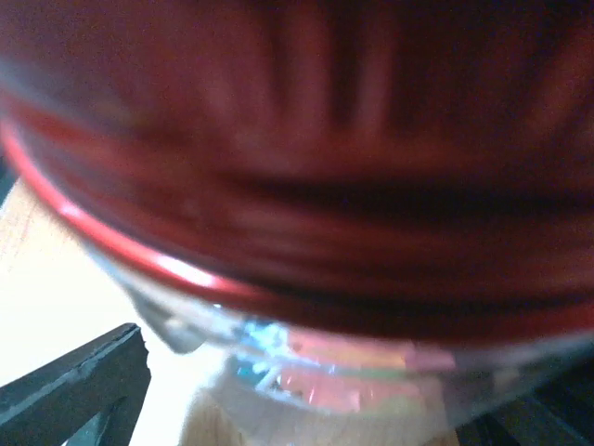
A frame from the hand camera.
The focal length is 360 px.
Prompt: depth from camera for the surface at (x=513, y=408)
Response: 65 mm

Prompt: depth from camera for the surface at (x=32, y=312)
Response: 133 mm

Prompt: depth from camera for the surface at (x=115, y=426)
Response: 80 mm

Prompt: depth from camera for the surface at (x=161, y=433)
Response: 108 mm

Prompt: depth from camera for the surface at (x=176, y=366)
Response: 121 mm

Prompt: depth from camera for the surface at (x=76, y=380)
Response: 64 mm

